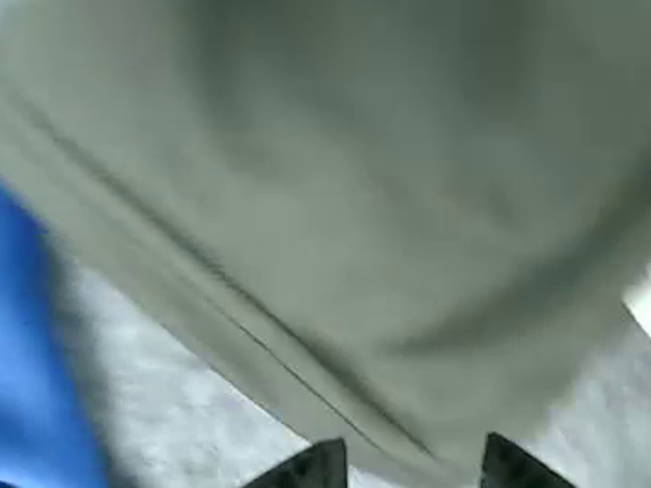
Need the camera-distance difference: point (180,269) minus point (0,435). [mm]
About 31 mm.

What's the camera depth reading for point (551,315)? [mm]
About 202 mm.

Measure point (267,337) to point (0,435), straight line. [mm]
About 66 mm.

please estimate depth for point (258,227)
[mm]
About 206 mm.

